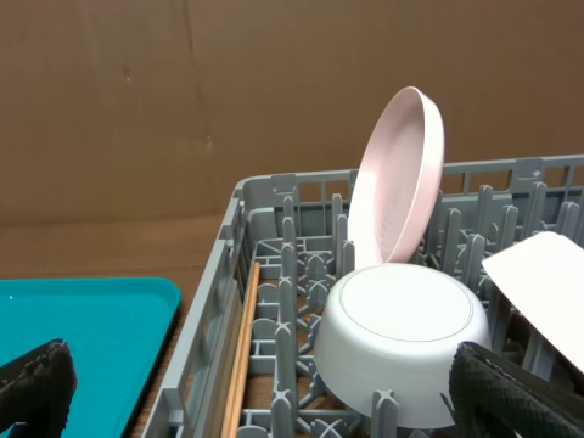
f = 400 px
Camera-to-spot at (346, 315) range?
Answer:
Roughly 246 millimetres from the viewpoint.
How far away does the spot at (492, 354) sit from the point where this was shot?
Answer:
86 millimetres.
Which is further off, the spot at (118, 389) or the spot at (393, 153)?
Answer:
The spot at (393, 153), I'd say.
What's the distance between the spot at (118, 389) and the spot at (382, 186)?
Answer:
The distance is about 315 millimetres.
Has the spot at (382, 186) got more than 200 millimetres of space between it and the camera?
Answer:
yes
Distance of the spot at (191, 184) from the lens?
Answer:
Around 610 millimetres.
